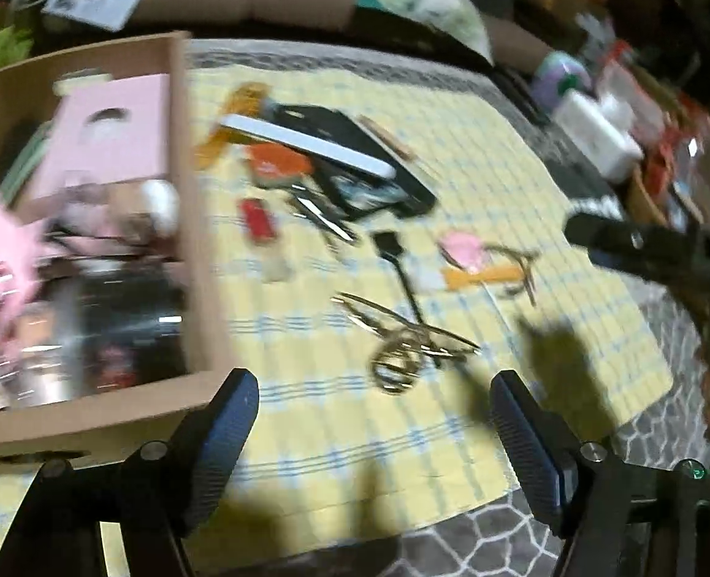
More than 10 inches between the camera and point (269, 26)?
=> yes
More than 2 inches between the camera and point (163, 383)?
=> yes
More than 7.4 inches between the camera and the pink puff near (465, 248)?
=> yes
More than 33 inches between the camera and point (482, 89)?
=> no
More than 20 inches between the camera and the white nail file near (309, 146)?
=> no
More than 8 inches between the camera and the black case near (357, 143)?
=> yes
